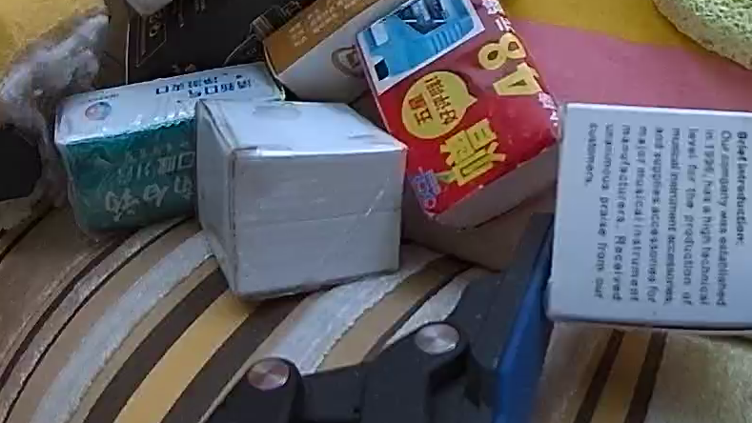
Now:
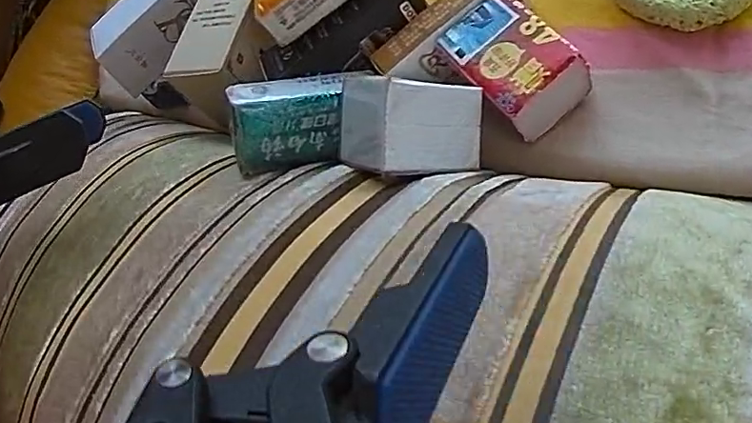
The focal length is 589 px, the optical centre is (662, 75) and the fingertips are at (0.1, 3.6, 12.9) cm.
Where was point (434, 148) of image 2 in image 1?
[322, 251]
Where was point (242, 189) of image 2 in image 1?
[76, 260]
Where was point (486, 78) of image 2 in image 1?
[408, 132]
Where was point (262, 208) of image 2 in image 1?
[92, 313]
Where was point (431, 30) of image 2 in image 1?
[352, 11]
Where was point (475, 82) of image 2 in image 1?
[392, 133]
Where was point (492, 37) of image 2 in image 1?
[433, 57]
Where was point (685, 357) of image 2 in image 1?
out of view
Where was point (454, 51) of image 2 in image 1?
[373, 63]
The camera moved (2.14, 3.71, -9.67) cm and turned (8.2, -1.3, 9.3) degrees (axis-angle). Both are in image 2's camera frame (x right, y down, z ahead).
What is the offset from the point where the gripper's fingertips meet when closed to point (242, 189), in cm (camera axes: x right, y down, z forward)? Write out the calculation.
Same point in image 1: (76, 260)
Lens distortion: too large to triangulate
Depth ≈ 17.5 cm
Right of the camera ≈ -15.6 cm
Down from the camera ≈ 4.2 cm
From the fingertips = (right, down, depth) - fingertips = (-15.6, 4.2, 17.5) - (0.1, 3.6, 12.9) = (-15.7, 0.6, 4.6) cm
Would the fingertips close on that exact spot? no
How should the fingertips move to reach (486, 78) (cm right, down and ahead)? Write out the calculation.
Same point in image 1: (408, 132)
Lens distortion: noticeable, but triangulation still works here
Corrected for the turn = (408, 132) rotated by (-8.2, 1.3, -9.3) degrees = (436, 258)
Disparity in y = 258 - 78 = 180 px
Pixels from centre = 258 - 75 = 183 px
Depth = (focal length · move down - pixels from centre · move ahead) / disparity = (589 · 3.71 - 183 · (-9.67)) / 180 = (2185.19 - (-1769.61)) / 180 = 3954.8 / 180 = 22.0 cm
Right of the camera ≈ -6.8 cm
Down from the camera ≈ 0.1 cm
From the fingertips = (right, down, depth) - fingertips = (-6.8, 0.1, 22.0) - (0.1, 3.6, 12.9) = (-6.9, -3.5, 9.1) cm
Would the fingertips close on that exact spot? no
